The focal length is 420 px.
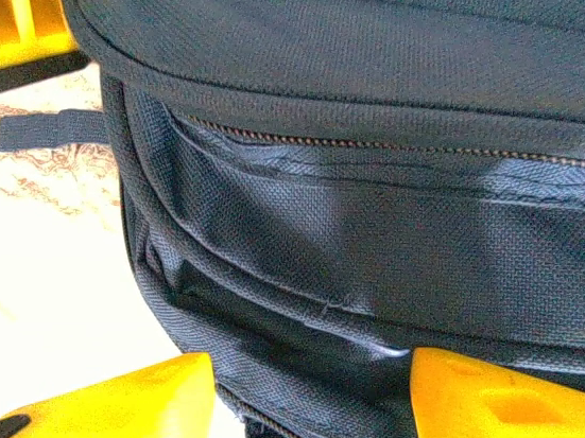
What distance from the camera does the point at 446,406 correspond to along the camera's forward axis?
0.07m

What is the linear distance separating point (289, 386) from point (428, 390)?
33 millimetres

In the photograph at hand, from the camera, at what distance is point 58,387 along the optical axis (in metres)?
0.26

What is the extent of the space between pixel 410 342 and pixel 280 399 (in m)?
0.04

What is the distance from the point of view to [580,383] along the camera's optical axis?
0.273 ft

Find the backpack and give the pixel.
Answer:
[392,119]

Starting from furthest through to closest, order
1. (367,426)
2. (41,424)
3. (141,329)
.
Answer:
1. (141,329)
2. (367,426)
3. (41,424)

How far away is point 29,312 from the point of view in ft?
0.90

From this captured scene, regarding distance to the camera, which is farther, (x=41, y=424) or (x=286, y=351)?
(x=286, y=351)

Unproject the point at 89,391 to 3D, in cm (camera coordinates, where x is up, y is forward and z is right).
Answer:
(-3.1, 7.5, -3.6)

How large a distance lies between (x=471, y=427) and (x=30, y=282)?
29.3 centimetres

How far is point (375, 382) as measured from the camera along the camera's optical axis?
0.10m

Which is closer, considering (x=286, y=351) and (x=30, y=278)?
(x=286, y=351)

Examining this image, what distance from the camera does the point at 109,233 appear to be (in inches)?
10.32

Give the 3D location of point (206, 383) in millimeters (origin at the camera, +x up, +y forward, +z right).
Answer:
(-35, 90, -18)

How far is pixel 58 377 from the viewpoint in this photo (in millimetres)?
261

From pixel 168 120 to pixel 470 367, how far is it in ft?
0.26

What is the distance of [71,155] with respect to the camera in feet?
0.88
